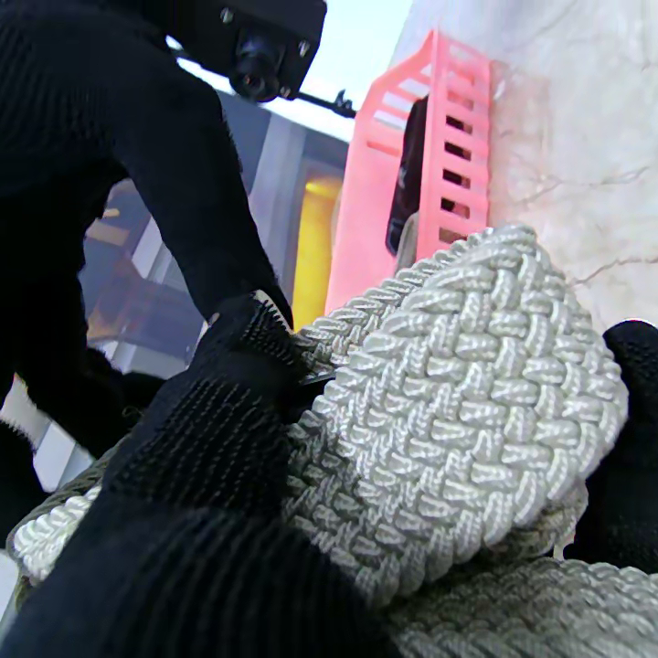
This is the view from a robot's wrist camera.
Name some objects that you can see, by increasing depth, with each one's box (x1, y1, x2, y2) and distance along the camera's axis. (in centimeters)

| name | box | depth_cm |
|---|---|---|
| black object | [174, 0, 327, 102] | 17.6 |
| pink plastic basket | [325, 31, 491, 312] | 37.7 |
| black object | [386, 96, 470, 256] | 40.6 |

